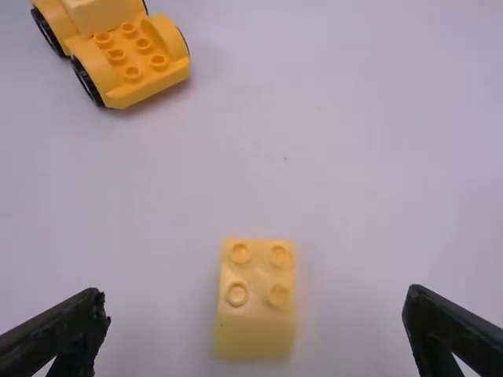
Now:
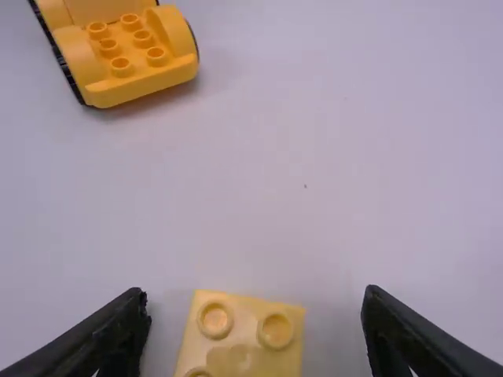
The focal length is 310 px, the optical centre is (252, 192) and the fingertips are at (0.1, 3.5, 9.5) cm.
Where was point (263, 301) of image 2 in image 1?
[268, 239]
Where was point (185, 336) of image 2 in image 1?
[222, 266]
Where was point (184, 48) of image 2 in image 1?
[179, 53]
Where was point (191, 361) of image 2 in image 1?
[229, 279]
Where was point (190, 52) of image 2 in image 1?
[184, 55]
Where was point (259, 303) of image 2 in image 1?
[265, 241]
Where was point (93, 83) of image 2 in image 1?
[111, 90]
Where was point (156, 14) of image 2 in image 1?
[152, 24]
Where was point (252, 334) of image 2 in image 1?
[264, 259]
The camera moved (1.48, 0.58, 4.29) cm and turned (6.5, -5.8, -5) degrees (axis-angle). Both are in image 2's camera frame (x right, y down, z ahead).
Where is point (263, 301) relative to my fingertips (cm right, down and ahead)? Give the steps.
In image 1: (268, 239)
Lens distortion: small
With the camera's turn undone = (268, 239) rotated by (-6.5, 5.8, 5) degrees = (295, 279)
Parallax in x = 295 - 263 = 32 px
Pixels from centre = 295 - 252 = 43 px
Depth = (focal length · move right - pixels from centre · move ahead) / parallax = (310 · 1.48 - 43 · 4.29) / 32 = (458.8 - 184.47) / 32 = 274.33 / 32 = 8.6 cm
Right of the camera = (x - centre x) · depth / focal length = (263 - 252) · 8.6 / 310 = 0.3 cm
Down from the camera = (y - centre y) · depth / focal length = (301 - 192) · 8.6 / 310 = 3.0 cm
Offset = (right, down, depth) - fingertips = (0.3, 3.0, 8.6) - (0.1, 3.5, 9.5) = (0.2, -0.5, -0.9) cm
Between the fingers? yes
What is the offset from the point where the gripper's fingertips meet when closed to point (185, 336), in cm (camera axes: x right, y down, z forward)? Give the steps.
In image 1: (222, 266)
Lens distortion: small
With the camera's turn undone = (222, 266) rotated by (-6.5, 5.8, 5) degrees = (245, 302)
Parallax in x = 245 - 185 = 60 px
Pixels from centre = 245 - 252 = -7 px
Depth = (focal length · move right - pixels from centre · move ahead) / parallax = (310 · 1.48 - (-7) · 4.29) / 60 = (458.8 - (-30.03)) / 60 = 488.83 / 60 = 8.1 cm
Right of the camera = (x - centre x) · depth / focal length = (185 - 252) · 8.1 / 310 = -1.8 cm
Down from the camera = (y - centre y) · depth / focal length = (336 - 192) · 8.1 / 310 = 3.8 cm
Offset = (right, down, depth) - fingertips = (-1.8, 3.8, 8.1) - (0.1, 3.5, 9.5) = (-1.9, 0.3, -1.4) cm
Between the fingers? yes
